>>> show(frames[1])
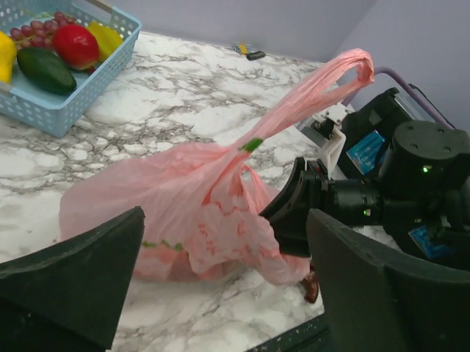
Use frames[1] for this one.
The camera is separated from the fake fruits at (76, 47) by 19.4 inches.
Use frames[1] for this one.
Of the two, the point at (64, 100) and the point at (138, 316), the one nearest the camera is the point at (138, 316).
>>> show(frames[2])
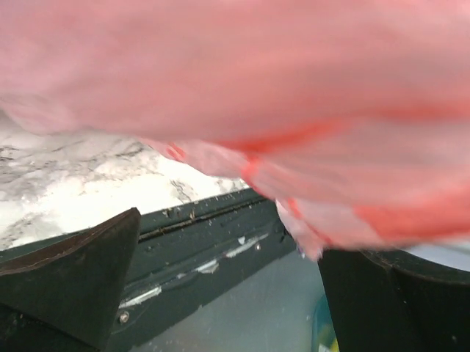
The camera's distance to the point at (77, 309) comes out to 3.6 inches.
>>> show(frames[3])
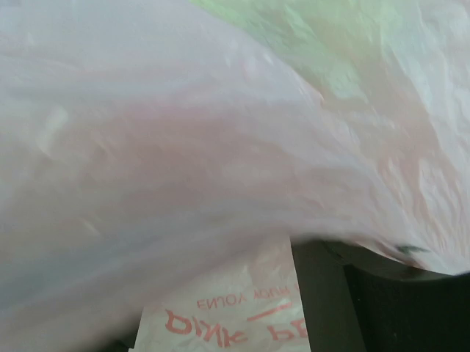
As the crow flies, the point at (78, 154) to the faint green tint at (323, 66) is 7.8 inches.
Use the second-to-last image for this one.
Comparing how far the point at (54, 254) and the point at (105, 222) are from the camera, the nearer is the point at (54, 254).
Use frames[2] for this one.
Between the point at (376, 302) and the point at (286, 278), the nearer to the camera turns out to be the point at (376, 302).
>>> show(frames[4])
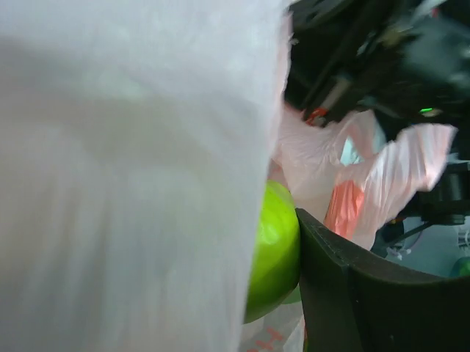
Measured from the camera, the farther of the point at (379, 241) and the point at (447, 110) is the point at (379, 241).
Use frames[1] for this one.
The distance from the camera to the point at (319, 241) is 5.0 inches.
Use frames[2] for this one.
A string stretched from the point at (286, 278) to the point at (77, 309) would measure 21.1 inches.
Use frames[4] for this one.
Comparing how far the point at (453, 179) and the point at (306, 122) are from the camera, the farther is the point at (453, 179).
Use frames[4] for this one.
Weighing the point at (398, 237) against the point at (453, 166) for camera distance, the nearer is the point at (453, 166).
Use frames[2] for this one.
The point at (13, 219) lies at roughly 8.8 inches from the camera.
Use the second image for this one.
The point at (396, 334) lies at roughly 2.8 inches from the camera.
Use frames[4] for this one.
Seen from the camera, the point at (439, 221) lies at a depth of 16.2 inches.
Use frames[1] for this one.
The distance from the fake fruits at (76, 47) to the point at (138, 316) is 17.8 inches.
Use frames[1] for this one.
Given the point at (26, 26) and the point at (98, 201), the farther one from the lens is the point at (26, 26).
